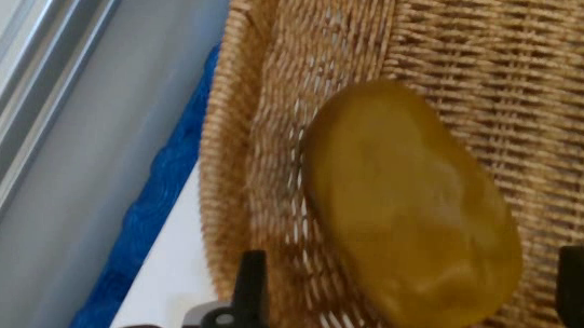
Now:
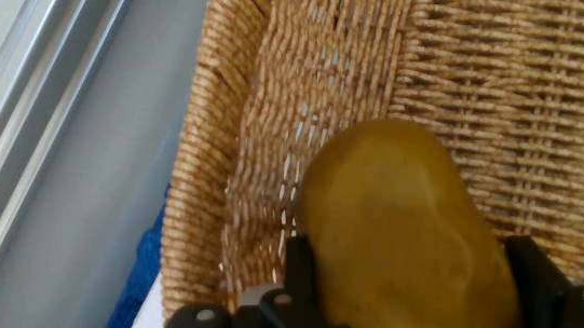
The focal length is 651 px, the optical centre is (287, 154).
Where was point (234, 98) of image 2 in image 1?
[261, 41]
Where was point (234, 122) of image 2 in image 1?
[260, 62]
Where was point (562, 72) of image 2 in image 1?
[533, 32]
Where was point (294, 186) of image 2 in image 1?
[302, 128]
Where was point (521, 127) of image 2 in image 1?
[498, 78]
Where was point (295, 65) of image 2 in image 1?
[306, 20]
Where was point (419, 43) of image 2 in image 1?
[411, 7]
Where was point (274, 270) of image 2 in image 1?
[285, 199]
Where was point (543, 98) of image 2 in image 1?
[516, 54]
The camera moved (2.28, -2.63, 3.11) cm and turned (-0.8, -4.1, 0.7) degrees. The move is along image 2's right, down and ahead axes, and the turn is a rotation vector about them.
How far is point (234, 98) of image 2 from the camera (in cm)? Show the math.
In image 1: (261, 41)
Lens distortion: small
With the camera's turn undone = (261, 41) rotated by (0.8, 4.1, -0.7) degrees = (306, 32)
Parallax in x = 306 - 234 = 72 px
Pixels from centre = 306 - 287 = 19 px
Depth = (focal length * move right - pixels from centre * move ahead) / parallax = (651 * 2.28 - 19 * 3.11) / 72 = (1484.28 - 59.09) / 72 = 1425.19 / 72 = 19.8 cm
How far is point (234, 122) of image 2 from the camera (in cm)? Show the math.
In image 1: (260, 62)
Lens distortion: small
With the camera's turn undone = (260, 62) rotated by (0.8, 4.1, -0.7) degrees = (305, 53)
Parallax in x = 305 - 234 = 71 px
Pixels from centre = 305 - 287 = 18 px
Depth = (focal length * move right - pixels from centre * move ahead) / parallax = (651 * 2.28 - 18 * 3.11) / 71 = (1484.28 - 55.98) / 71 = 1428.3 / 71 = 20.1 cm
